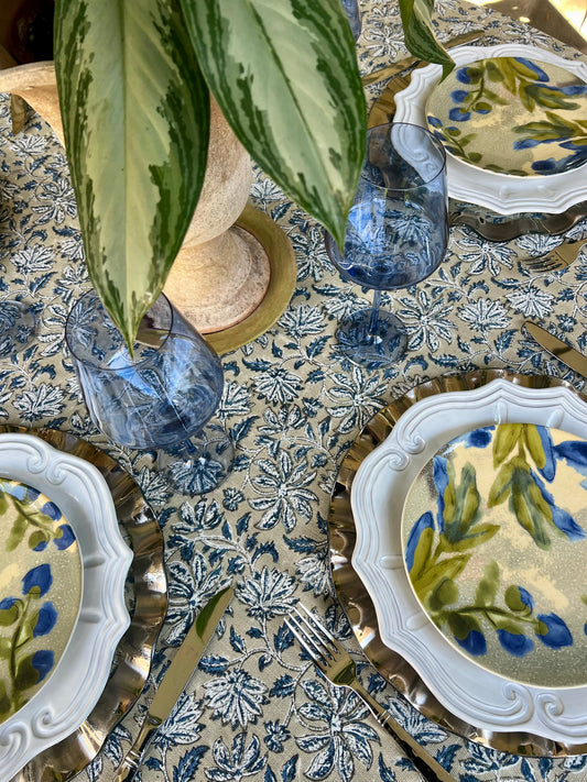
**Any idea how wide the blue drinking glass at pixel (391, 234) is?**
roughly 3.7 inches

